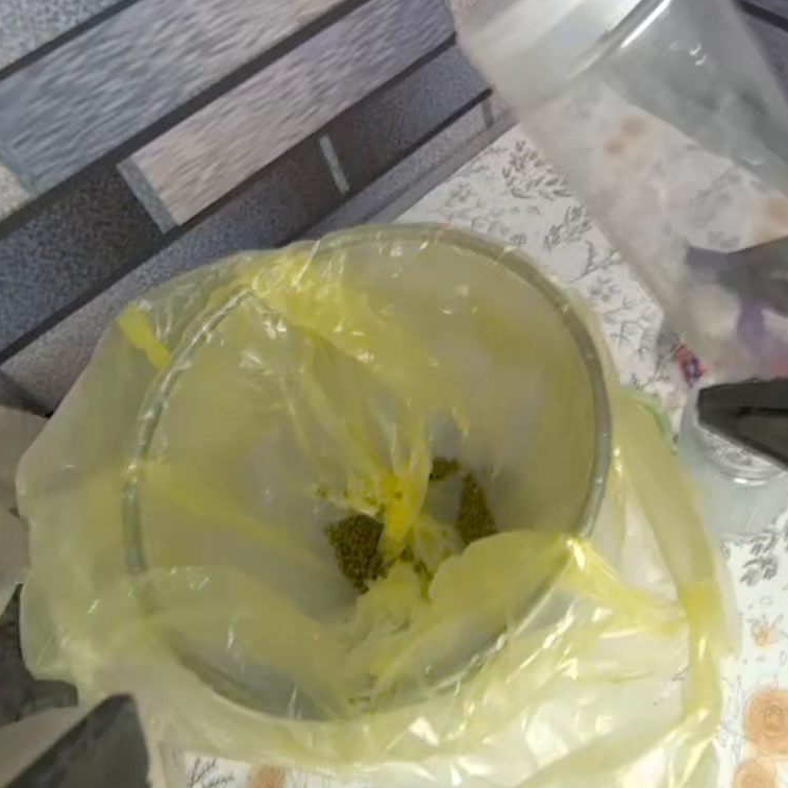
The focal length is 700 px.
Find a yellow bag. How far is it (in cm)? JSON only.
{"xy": [272, 398], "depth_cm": 40.8}
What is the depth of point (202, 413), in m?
0.374
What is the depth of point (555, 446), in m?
0.396
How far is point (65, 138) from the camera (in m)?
0.550
